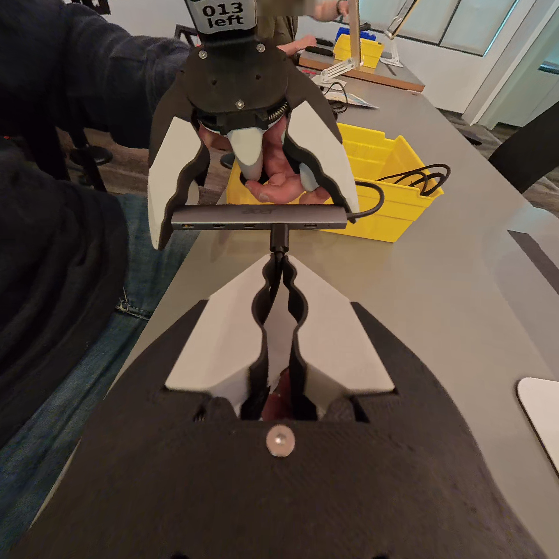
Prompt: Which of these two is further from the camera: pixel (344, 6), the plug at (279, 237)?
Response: Pixel (344, 6)

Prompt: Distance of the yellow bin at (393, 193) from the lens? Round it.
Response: 32 centimetres

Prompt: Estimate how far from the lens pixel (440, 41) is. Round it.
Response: 353 centimetres

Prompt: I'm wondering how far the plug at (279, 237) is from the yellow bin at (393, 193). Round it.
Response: 24 centimetres

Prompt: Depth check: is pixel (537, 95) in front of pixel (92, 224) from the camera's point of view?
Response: No

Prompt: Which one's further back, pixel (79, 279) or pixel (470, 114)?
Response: Pixel (470, 114)

